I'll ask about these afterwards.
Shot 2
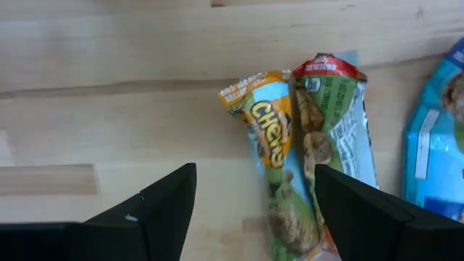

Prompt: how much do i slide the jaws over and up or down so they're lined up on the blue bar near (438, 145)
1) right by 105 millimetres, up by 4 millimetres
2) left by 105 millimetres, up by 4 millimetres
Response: 1

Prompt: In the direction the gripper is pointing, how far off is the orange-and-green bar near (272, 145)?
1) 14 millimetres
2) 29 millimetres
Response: 1

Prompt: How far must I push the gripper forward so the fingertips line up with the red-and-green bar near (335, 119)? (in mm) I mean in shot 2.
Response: 20 millimetres

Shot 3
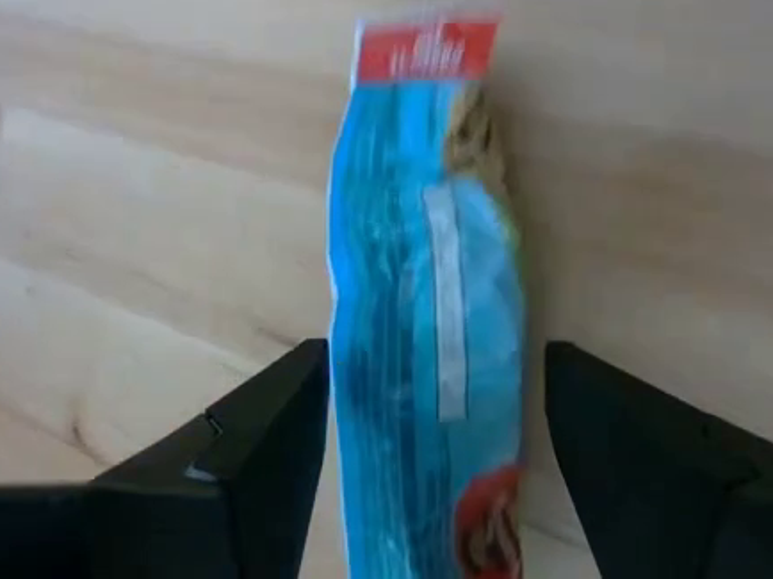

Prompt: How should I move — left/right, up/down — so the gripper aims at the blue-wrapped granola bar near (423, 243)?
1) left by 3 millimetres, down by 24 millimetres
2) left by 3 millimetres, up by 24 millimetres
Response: 2

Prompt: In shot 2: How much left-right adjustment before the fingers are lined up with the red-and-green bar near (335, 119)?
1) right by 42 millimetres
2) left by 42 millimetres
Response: 1

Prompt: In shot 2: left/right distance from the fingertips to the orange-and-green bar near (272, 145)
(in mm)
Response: right by 9 millimetres

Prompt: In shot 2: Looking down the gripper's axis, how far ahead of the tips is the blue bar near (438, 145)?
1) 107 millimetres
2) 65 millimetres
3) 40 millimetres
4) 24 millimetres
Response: 4

